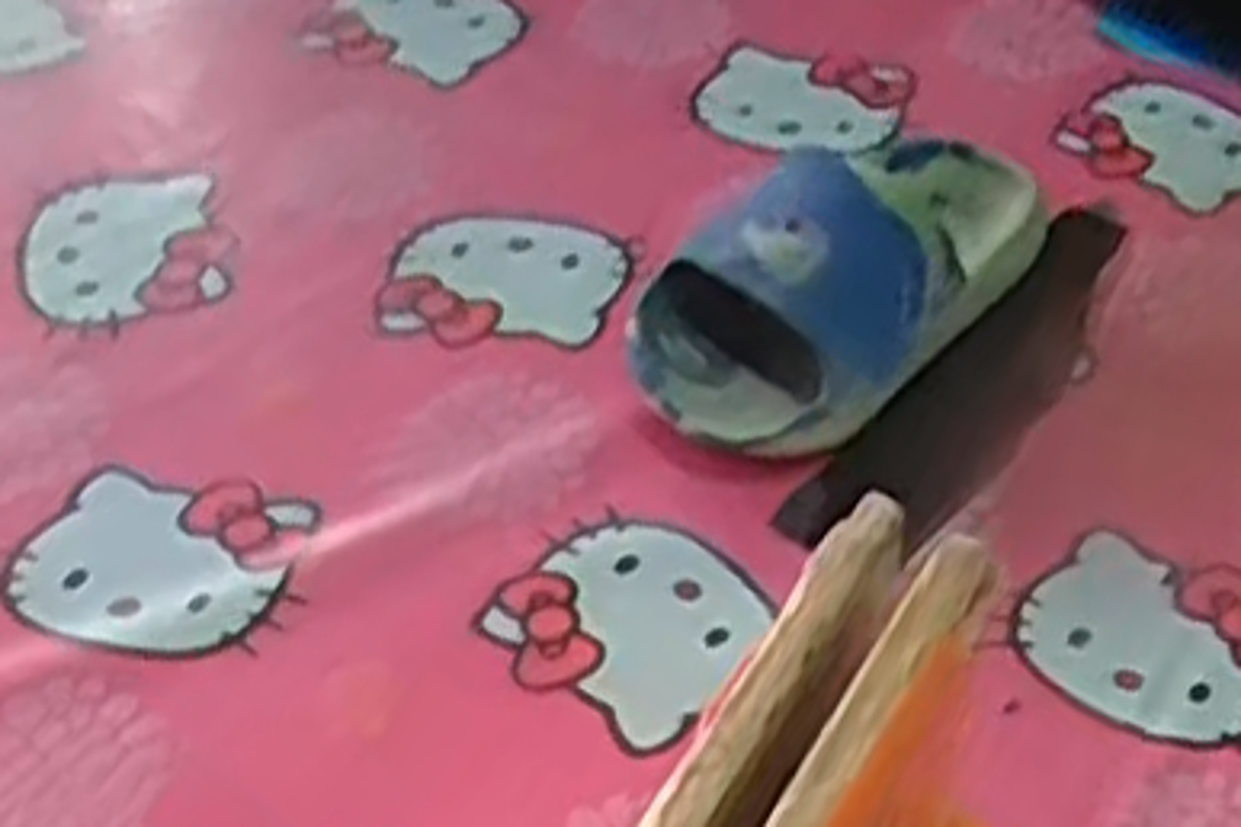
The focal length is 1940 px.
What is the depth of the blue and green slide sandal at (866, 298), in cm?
64.5
